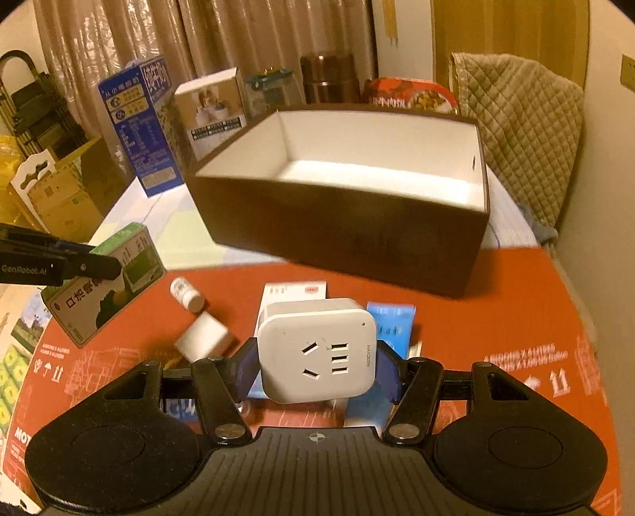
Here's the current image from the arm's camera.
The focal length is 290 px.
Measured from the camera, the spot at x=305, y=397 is 12 cm away.
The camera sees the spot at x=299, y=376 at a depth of 12 cm.
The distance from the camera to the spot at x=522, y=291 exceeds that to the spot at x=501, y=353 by 4 cm.
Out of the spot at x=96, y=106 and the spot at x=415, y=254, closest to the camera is the spot at x=415, y=254.
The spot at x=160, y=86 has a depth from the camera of 47 cm.
